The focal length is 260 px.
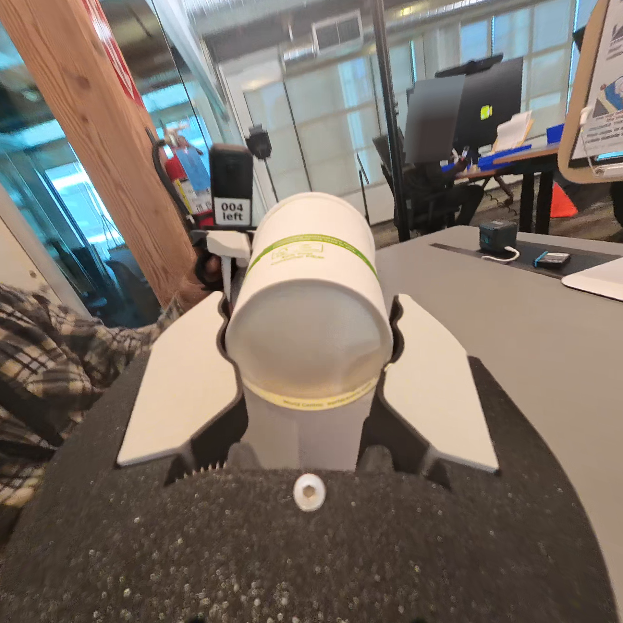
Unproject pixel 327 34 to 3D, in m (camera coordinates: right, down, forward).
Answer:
(0.217, -3.744, 3.534)

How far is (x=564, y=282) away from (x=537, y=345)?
0.18 metres

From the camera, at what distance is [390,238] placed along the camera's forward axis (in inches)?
162.88

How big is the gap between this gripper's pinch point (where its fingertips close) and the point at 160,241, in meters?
0.82

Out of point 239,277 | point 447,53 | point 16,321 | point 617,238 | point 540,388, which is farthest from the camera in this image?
point 447,53

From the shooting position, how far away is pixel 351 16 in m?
3.47

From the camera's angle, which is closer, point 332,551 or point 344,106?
point 332,551

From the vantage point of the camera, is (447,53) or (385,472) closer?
(385,472)

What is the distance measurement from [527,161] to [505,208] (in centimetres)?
253.3

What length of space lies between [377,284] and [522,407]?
0.25 meters

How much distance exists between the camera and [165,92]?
143.02 inches

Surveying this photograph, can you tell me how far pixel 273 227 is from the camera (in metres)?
0.13

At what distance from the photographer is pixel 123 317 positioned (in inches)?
142.32

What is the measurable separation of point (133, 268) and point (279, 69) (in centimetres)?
394.7

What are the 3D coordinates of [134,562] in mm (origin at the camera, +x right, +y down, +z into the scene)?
(-27, 39, 41)

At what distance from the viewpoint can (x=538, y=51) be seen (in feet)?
15.20

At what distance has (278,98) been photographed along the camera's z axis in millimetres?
4455

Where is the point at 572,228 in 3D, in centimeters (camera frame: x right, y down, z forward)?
(253.0, -80.7, 253.3)

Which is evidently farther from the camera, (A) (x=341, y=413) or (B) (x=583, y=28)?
(B) (x=583, y=28)

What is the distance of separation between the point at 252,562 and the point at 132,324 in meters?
4.18

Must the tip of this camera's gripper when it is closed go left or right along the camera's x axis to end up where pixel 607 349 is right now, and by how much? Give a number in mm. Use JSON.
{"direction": "right", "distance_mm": 321}

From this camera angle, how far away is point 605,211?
2.69 meters

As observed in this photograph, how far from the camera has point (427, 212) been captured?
2471 millimetres

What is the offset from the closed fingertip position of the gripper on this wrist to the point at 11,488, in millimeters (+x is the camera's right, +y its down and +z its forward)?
(-278, 173, 98)

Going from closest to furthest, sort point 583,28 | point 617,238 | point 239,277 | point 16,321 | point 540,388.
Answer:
point 239,277
point 540,388
point 16,321
point 583,28
point 617,238

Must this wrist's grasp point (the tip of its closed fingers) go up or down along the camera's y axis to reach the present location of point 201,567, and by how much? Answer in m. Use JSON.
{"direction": "down", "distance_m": 0.049}

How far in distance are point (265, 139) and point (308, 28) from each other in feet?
6.42
